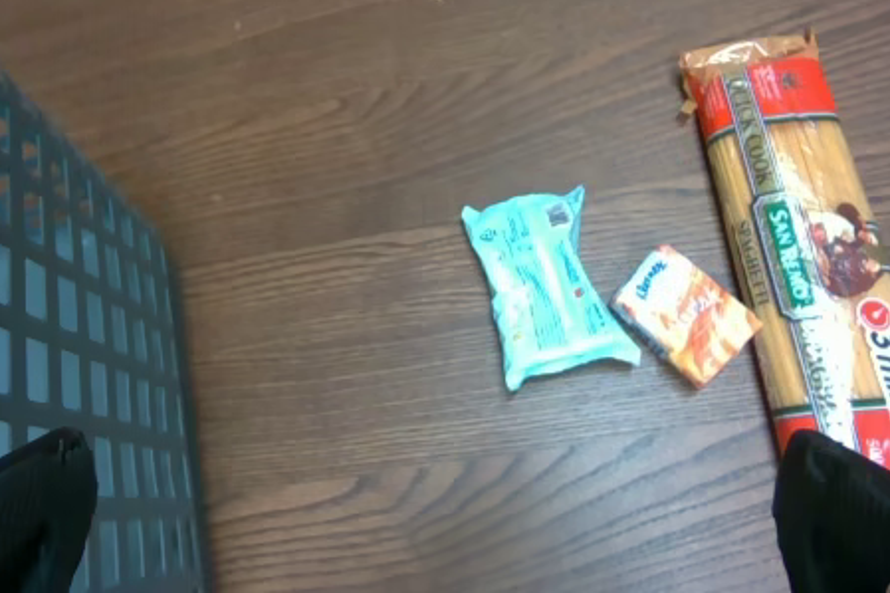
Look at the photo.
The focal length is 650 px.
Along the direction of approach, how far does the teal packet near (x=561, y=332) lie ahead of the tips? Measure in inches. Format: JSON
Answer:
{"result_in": 10.1}
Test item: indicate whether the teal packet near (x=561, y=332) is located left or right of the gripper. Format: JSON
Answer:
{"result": "right"}
